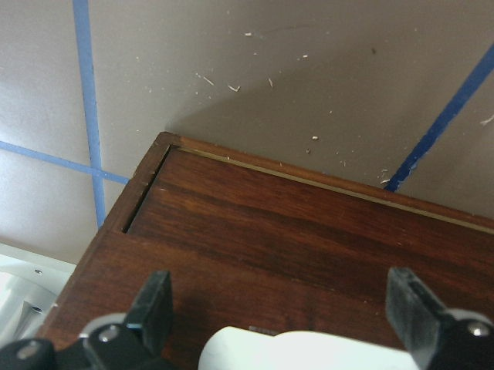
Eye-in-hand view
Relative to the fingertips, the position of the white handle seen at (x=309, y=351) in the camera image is lower.
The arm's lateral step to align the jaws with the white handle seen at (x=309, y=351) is 1.6cm to the right.
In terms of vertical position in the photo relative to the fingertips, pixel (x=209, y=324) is further down.
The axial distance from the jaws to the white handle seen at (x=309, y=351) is 1.2cm.
